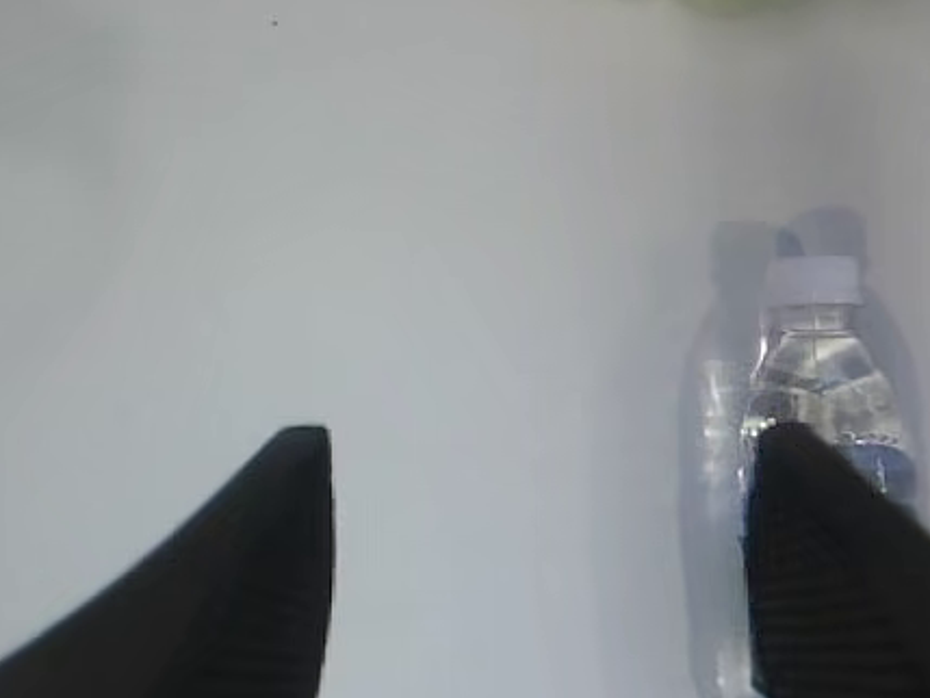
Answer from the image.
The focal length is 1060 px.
forward reach from the gripper tips to the bottle near (816, 376) ... 9.1 in
the bottle near (816, 376) side relative to gripper (left/right) ... Right
